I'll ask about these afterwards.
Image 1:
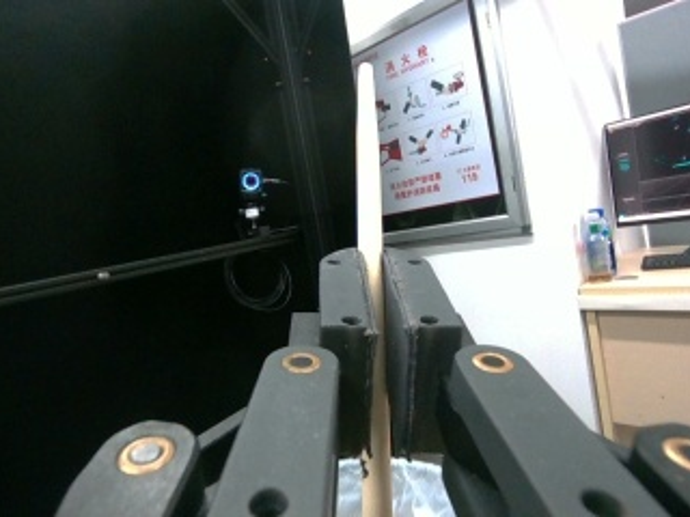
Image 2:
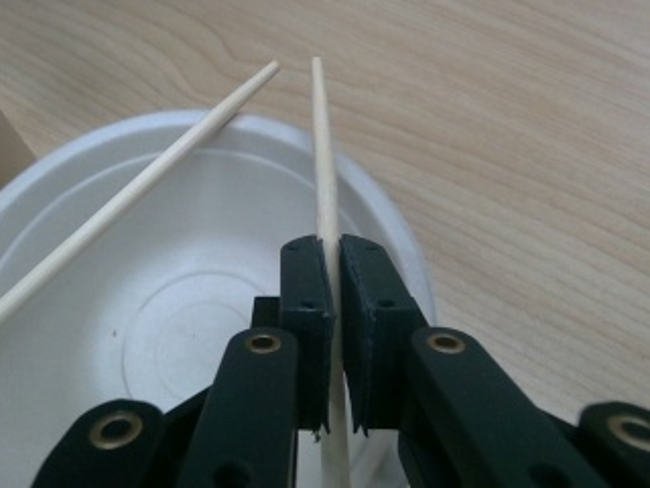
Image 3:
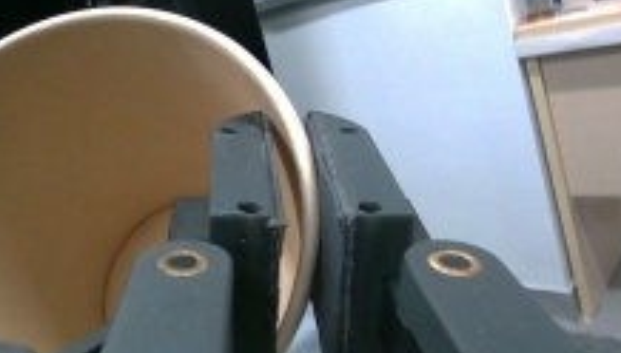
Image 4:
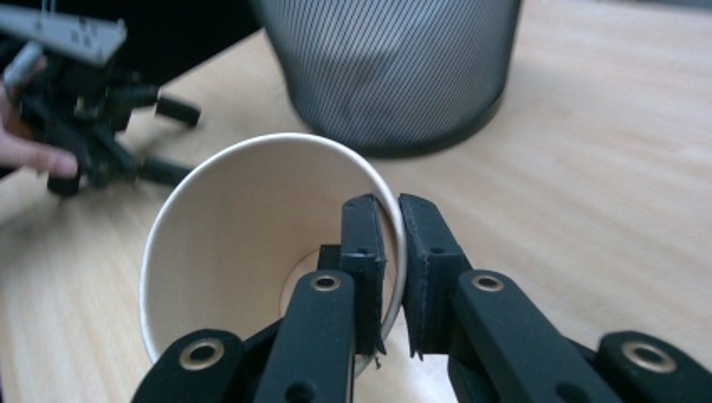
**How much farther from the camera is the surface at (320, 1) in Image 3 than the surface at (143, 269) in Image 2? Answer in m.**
1.50

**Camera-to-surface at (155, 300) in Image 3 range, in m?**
0.06

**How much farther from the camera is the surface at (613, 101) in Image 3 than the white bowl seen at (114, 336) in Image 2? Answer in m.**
1.25

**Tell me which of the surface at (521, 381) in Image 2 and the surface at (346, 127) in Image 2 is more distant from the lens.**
surface at (346, 127) in Image 2

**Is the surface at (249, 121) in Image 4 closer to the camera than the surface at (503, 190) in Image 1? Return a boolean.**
True

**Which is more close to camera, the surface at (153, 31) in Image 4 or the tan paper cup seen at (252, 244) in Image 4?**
tan paper cup seen at (252, 244) in Image 4

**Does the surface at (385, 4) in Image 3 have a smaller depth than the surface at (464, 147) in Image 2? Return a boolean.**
False

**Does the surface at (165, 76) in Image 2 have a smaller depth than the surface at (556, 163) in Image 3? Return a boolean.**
True

